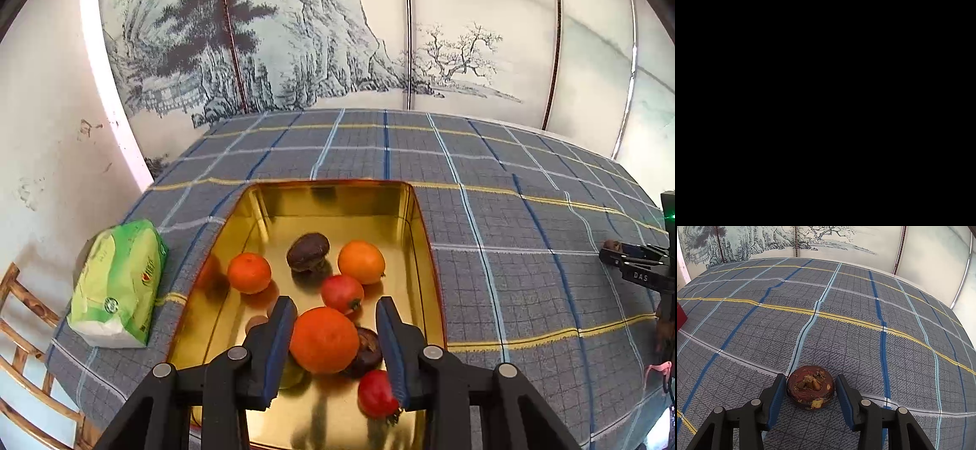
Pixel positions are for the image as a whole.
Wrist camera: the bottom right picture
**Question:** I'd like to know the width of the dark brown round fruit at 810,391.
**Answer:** 0.041 meters.

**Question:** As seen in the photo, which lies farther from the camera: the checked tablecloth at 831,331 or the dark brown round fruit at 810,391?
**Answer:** The checked tablecloth.

